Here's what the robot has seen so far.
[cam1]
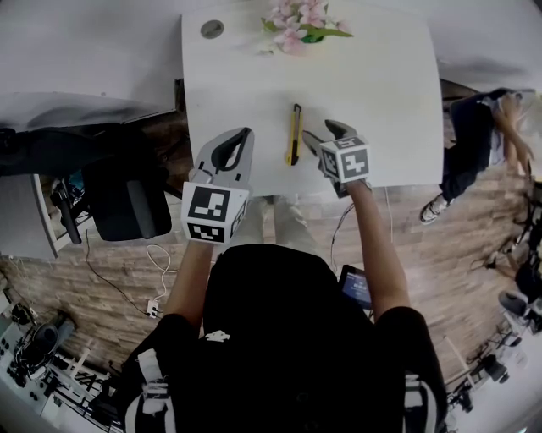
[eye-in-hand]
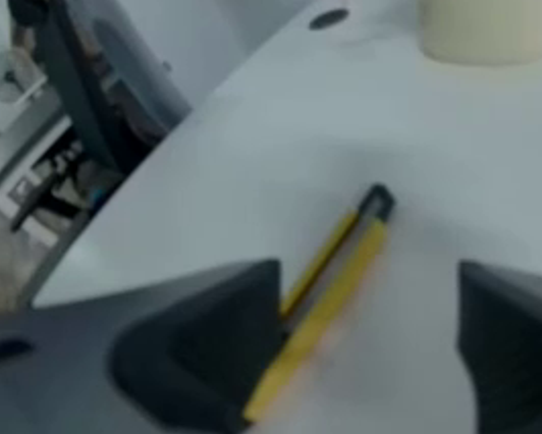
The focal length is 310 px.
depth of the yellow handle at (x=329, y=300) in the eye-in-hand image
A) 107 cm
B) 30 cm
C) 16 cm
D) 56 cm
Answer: C
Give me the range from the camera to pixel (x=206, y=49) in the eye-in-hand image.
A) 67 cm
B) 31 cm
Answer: A
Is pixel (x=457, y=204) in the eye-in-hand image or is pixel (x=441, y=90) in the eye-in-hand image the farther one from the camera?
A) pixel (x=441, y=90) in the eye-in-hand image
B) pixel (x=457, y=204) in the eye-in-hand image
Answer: A
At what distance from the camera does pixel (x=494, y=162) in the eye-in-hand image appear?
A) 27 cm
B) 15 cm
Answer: B
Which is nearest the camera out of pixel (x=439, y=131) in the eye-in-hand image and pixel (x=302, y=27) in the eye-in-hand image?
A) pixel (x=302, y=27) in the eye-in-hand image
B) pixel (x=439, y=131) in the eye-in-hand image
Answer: B
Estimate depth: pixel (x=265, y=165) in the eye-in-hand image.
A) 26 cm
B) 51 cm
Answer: A
